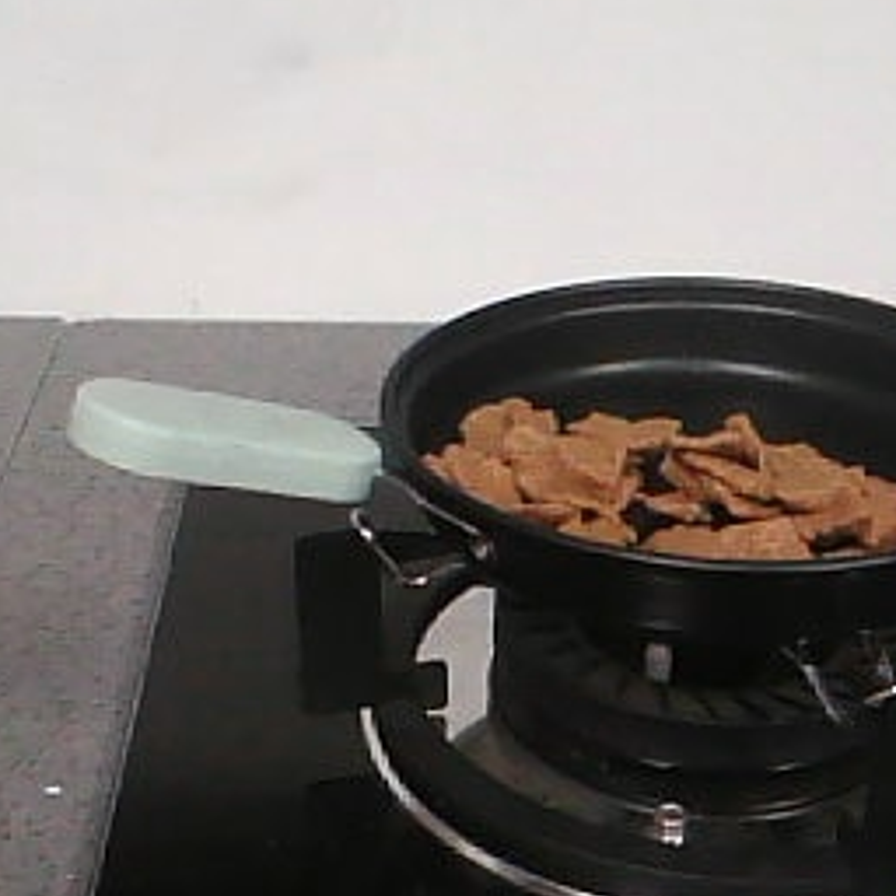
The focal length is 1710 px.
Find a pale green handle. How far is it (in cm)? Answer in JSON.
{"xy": [159, 432], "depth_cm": 32.8}
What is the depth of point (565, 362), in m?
0.477
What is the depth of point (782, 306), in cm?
48.5
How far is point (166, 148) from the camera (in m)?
0.640
